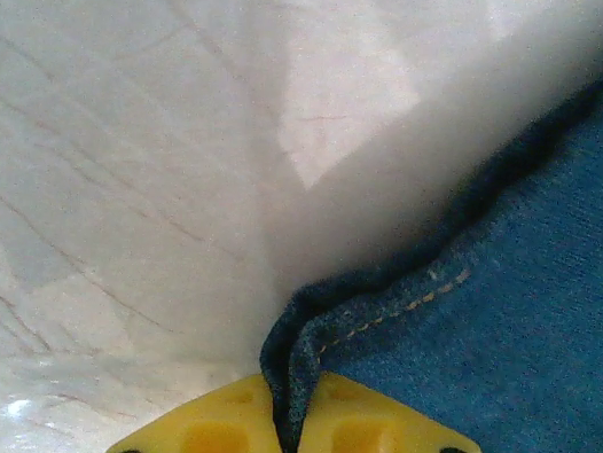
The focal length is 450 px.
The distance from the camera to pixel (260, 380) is 0.086 meters.
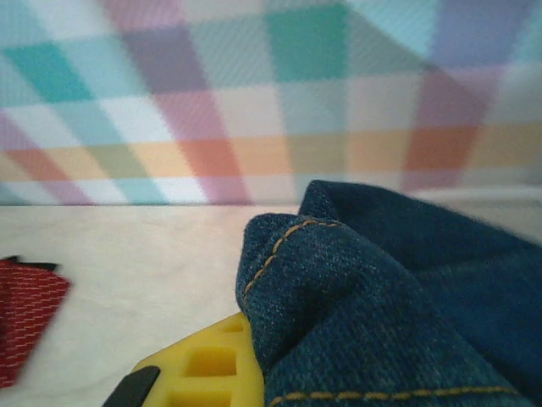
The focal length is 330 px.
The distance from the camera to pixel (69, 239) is 0.669 meters.
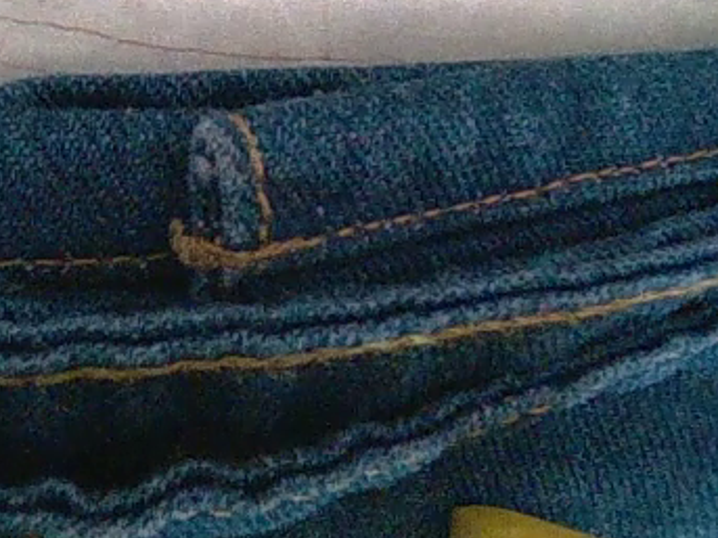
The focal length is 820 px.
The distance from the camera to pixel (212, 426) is 0.077 meters.
